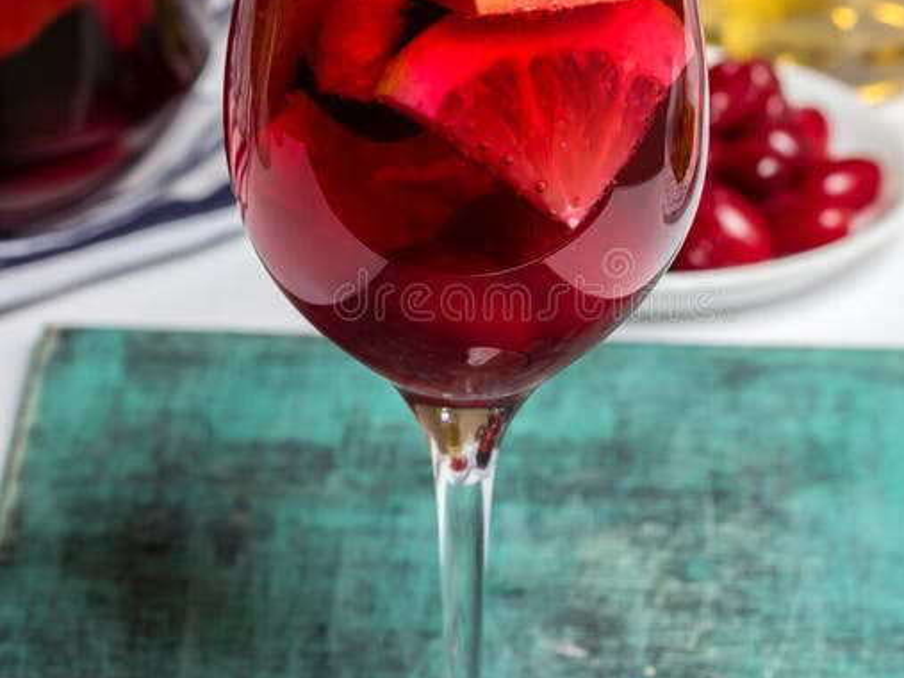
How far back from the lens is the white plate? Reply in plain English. The camera is 802 millimetres from the white plate.
